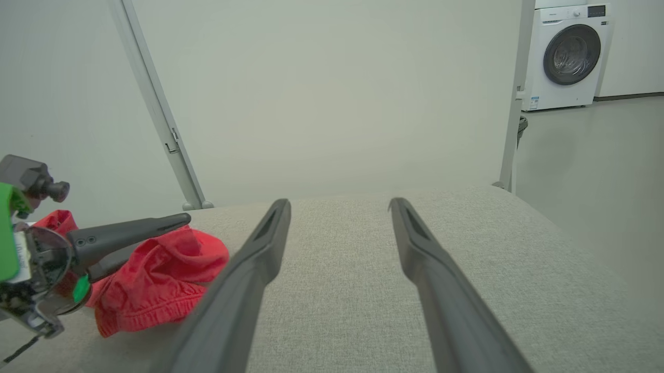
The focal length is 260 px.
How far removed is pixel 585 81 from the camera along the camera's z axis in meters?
1.76

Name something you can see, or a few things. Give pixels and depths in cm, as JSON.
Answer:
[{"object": "washing machine", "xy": [568, 54], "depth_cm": 170.1}]

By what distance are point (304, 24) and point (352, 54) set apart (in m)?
0.13

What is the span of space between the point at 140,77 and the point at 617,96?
290.3cm

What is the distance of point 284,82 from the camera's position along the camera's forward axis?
2.166ft

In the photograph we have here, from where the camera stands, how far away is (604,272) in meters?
0.25

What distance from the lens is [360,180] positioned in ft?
2.45

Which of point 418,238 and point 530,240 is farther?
point 530,240

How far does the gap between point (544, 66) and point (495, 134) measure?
170.4cm

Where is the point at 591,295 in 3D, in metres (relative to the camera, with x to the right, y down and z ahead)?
(0.245, 0.104, 0.231)

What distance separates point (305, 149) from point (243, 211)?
0.31m

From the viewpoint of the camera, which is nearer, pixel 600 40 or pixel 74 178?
pixel 74 178

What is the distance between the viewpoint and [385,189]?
2.452 feet

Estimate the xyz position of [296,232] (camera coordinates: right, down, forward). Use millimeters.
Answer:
(-52, 69, 379)

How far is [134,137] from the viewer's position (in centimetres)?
76.6

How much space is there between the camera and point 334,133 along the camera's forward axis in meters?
0.70

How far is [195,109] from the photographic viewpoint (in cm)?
72.0

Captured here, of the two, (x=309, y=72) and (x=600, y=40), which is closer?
(x=309, y=72)
